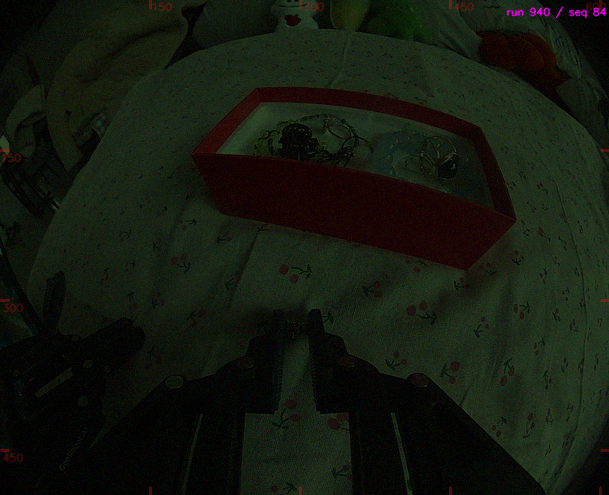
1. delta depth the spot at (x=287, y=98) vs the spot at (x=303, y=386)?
About 4.8 cm.
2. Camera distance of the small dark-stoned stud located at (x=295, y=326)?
Around 12.1 cm.
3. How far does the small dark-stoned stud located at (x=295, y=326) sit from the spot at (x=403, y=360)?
Approximately 6.2 cm.
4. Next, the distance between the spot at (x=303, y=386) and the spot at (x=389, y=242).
The distance is about 9.3 cm.
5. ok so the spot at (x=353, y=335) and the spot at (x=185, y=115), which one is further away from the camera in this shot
The spot at (x=185, y=115).
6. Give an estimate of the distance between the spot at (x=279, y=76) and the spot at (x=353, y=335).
About 35.5 cm, straight-line.
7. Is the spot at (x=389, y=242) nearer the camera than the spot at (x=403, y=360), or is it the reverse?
It's the spot at (x=403, y=360).
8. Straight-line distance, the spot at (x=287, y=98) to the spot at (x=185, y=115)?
Around 20.5 cm.
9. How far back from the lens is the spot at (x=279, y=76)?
Maybe 27.4 cm.
